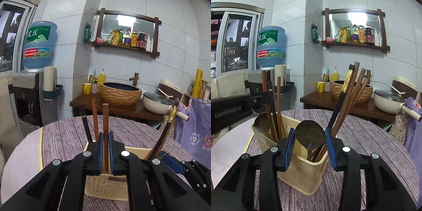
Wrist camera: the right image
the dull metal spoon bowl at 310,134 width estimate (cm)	4
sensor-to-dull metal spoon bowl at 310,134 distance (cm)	12
